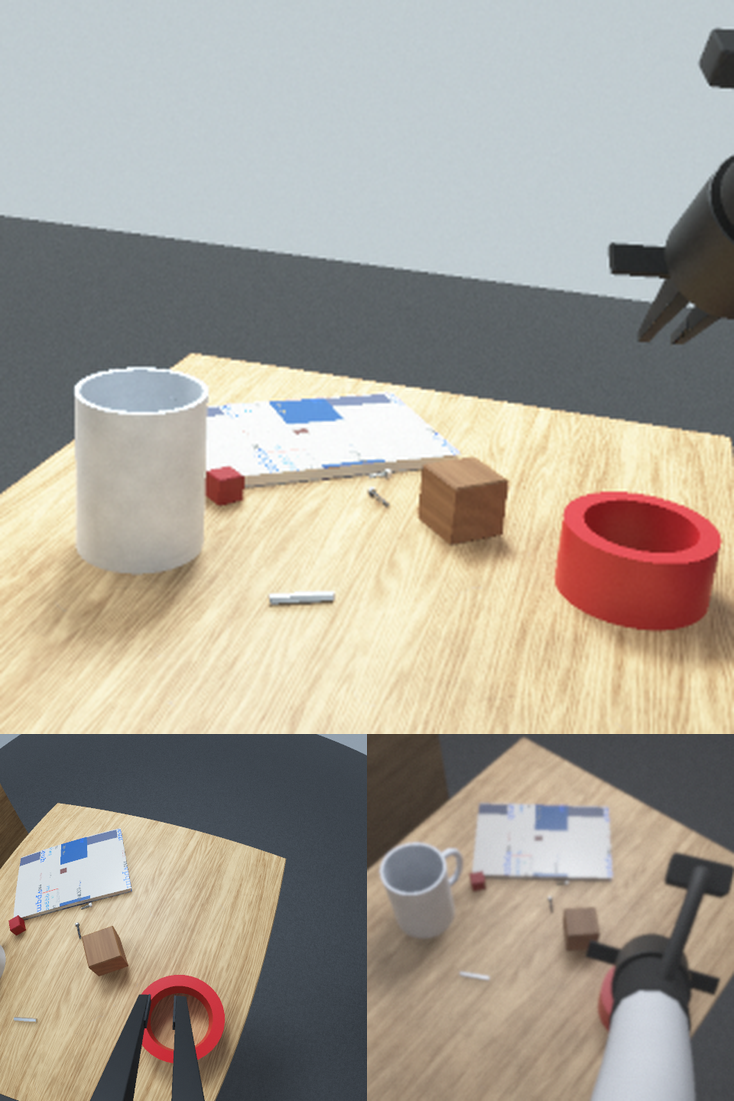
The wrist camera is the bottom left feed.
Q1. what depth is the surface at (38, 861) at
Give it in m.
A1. 0.423 meters, roughly.

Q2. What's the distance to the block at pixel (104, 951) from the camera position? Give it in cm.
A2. It's 30.6 centimeters away.

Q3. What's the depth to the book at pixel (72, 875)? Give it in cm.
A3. Its depth is about 40.5 centimeters.

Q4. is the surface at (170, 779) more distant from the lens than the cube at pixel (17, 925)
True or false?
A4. True.

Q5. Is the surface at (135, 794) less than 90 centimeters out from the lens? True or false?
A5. False.

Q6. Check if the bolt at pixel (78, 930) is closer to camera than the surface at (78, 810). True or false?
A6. True.

